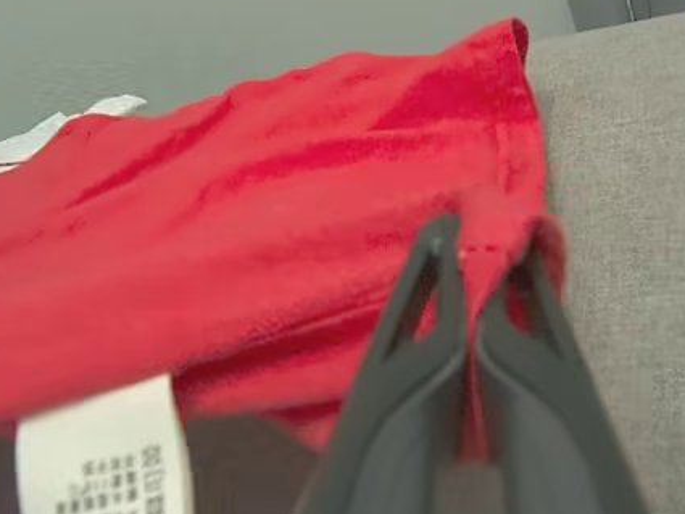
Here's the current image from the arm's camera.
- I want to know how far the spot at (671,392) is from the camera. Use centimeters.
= 19.5
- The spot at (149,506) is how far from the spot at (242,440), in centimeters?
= 12.1
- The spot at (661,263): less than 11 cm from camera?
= no
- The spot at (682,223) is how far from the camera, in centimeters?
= 22.9
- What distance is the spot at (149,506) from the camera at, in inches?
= 4.7
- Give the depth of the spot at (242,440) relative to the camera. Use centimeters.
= 23.9
